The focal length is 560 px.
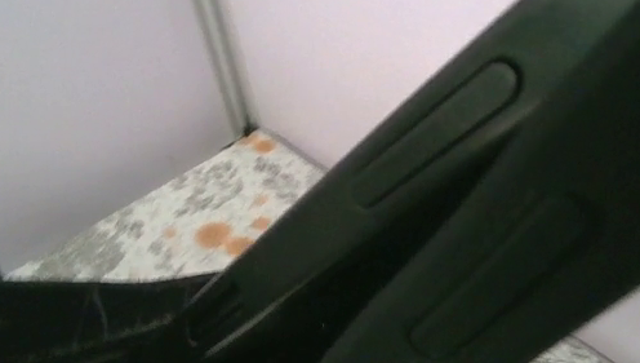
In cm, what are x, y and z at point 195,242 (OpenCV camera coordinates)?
(-13.6, 6.8, 61.9)

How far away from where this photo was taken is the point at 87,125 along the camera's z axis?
67.1 centimetres

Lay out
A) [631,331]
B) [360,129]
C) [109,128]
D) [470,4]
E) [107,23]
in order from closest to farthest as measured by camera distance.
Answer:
[470,4] < [631,331] < [360,129] < [107,23] < [109,128]

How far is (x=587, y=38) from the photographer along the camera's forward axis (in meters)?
0.049

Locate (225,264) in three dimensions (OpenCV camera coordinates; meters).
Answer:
(-0.099, 0.087, 0.587)

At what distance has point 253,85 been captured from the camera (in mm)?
736

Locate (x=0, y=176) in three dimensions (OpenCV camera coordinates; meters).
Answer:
(-0.353, -0.005, 0.633)

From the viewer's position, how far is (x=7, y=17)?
57.0cm

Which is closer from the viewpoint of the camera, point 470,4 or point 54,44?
point 470,4

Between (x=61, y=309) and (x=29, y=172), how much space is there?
0.631 metres

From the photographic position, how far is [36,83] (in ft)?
2.019

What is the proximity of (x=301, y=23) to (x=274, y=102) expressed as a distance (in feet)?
0.518

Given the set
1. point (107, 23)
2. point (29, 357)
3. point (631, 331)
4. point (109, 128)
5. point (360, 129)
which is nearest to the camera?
point (29, 357)

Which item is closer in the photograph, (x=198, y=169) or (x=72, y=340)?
(x=72, y=340)

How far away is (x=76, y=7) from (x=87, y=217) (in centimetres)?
26.1

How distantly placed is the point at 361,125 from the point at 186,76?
270 mm

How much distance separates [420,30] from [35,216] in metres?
0.508

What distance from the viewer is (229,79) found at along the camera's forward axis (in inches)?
29.63

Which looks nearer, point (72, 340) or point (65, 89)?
point (72, 340)

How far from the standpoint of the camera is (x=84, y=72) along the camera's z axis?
0.642m

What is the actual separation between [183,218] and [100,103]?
0.168 meters

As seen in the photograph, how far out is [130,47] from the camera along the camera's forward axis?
0.662m

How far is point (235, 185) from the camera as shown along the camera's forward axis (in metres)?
0.684
